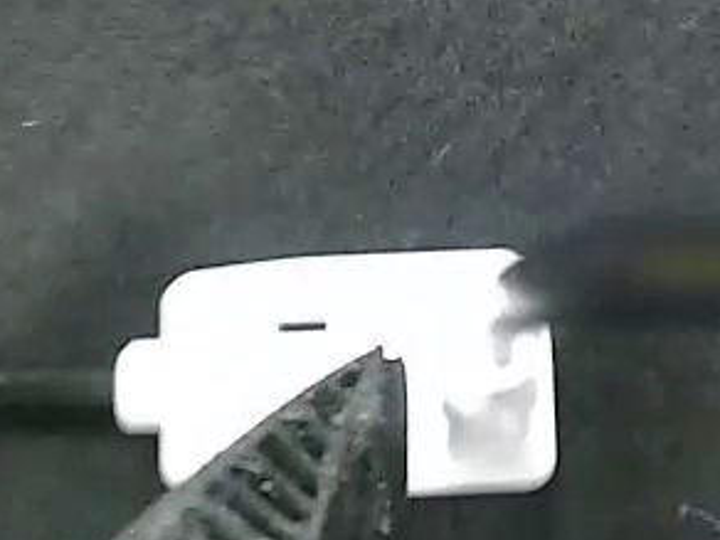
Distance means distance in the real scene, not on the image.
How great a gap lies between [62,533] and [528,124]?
8.5 centimetres

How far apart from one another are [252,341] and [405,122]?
3.9 cm

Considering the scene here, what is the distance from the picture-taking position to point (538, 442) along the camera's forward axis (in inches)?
5.65

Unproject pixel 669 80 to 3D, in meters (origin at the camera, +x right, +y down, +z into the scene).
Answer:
(0.044, -0.027, 0.154)

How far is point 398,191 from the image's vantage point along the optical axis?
0.522ft

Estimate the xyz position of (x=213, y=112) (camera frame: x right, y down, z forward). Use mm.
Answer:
(-21, -23, 166)

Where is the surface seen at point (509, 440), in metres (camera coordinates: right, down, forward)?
(0.019, 0.022, 0.143)

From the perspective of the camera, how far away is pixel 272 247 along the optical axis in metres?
0.161

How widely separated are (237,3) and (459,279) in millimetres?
56

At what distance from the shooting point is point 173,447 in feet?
0.484

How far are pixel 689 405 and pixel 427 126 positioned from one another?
0.175 feet

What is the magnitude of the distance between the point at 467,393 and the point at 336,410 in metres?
0.025

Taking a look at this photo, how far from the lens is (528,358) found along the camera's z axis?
0.141 metres

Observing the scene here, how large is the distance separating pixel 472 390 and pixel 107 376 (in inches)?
2.11

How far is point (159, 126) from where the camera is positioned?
0.547ft

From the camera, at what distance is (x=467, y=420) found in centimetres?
14.1

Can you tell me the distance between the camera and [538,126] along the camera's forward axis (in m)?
0.157

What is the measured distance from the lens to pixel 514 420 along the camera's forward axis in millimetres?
142
